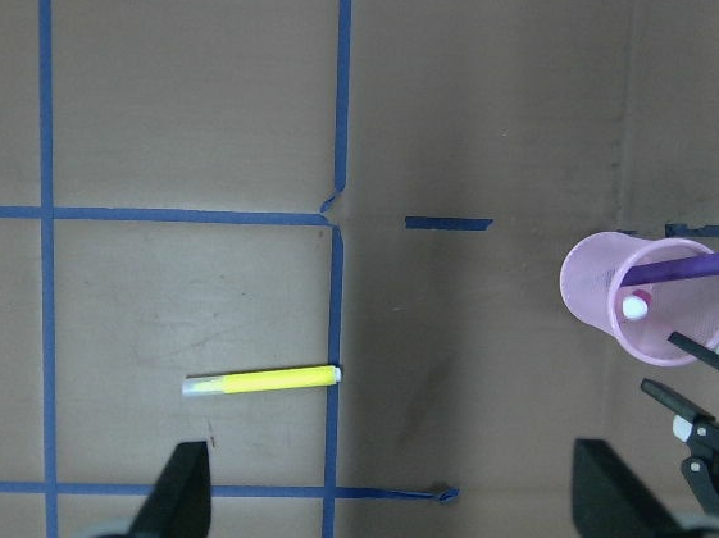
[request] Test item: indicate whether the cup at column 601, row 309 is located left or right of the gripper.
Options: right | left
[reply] right
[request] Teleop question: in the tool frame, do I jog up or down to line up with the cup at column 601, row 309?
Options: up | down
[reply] down
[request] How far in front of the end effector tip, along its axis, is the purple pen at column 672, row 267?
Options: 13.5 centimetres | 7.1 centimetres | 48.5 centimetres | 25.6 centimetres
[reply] 25.6 centimetres
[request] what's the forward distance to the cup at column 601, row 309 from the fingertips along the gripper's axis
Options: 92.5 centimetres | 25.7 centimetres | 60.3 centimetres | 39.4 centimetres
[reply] 25.7 centimetres
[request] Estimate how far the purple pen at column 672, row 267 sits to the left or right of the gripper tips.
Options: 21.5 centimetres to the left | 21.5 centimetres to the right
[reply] 21.5 centimetres to the right
